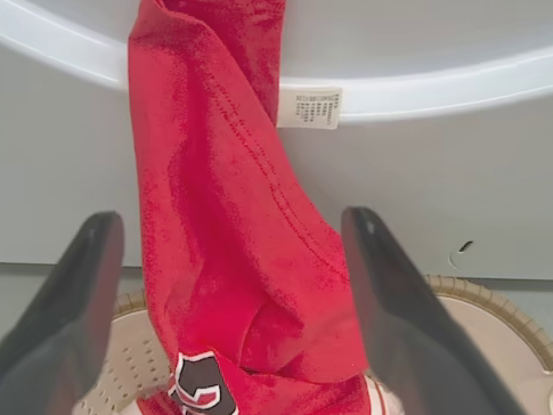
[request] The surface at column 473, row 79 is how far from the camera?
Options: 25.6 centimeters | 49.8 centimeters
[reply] 25.6 centimeters
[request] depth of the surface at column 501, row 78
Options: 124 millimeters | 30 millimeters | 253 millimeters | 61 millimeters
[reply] 253 millimeters
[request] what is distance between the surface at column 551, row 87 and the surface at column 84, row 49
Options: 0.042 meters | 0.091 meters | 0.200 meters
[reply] 0.200 meters
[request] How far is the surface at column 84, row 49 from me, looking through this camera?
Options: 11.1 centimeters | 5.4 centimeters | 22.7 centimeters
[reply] 22.7 centimeters
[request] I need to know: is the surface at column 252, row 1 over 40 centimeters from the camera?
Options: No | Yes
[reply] No
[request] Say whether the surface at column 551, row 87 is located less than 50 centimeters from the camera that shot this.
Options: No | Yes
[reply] Yes
